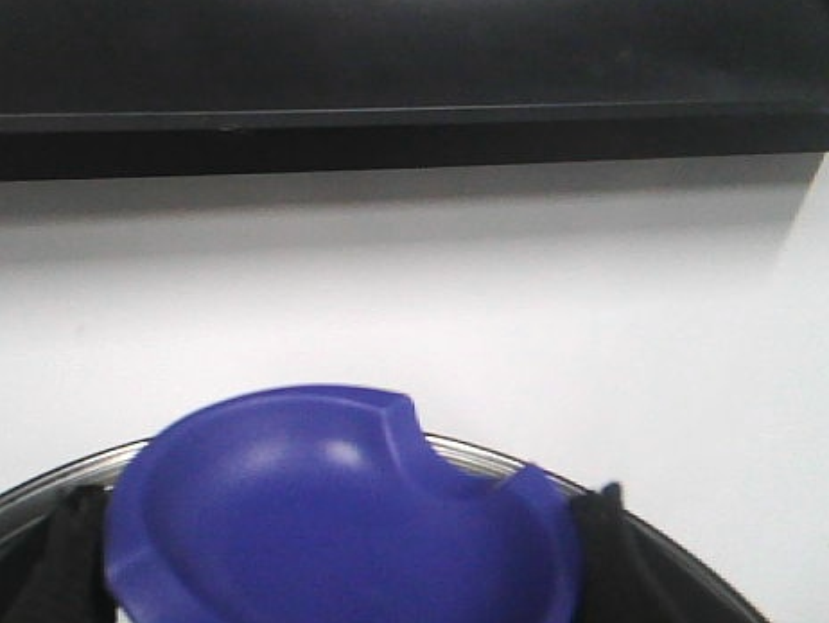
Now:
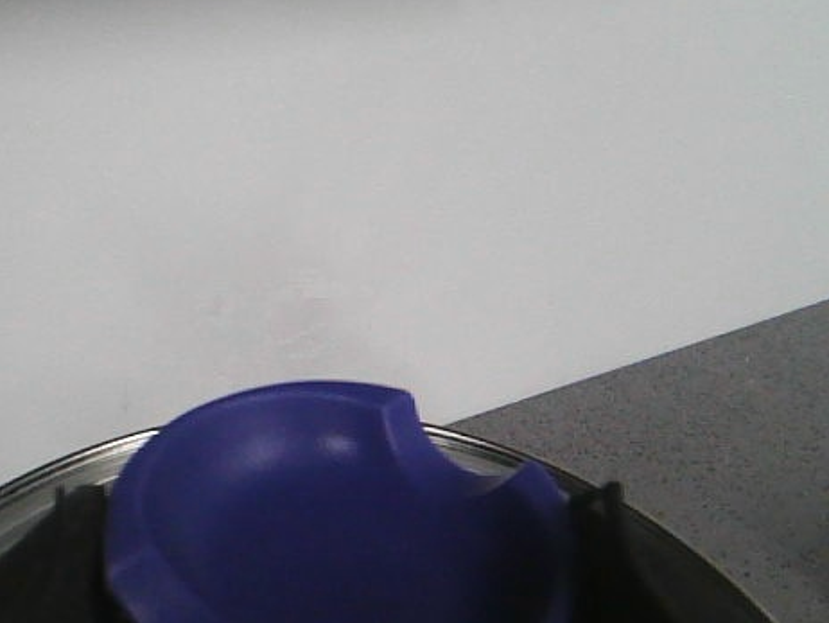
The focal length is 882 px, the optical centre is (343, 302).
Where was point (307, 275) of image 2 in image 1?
hidden
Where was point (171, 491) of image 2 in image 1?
on the gripper
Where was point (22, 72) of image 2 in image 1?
[411, 322]
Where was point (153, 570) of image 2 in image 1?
on the gripper
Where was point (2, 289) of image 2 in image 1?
hidden
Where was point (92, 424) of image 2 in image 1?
hidden
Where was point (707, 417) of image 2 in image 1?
out of view
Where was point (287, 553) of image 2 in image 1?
moved
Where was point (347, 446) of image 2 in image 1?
moved
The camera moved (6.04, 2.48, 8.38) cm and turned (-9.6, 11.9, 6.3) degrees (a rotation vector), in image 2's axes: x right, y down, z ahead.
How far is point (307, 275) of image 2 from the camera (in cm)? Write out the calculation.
Same point in image 1: hidden, so can't triangulate
Estimated depth: about 41.2 cm
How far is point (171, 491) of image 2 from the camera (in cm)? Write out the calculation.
Same point in image 1: it moves with the camera, so can't triangulate
Estimated depth: about 11.8 cm
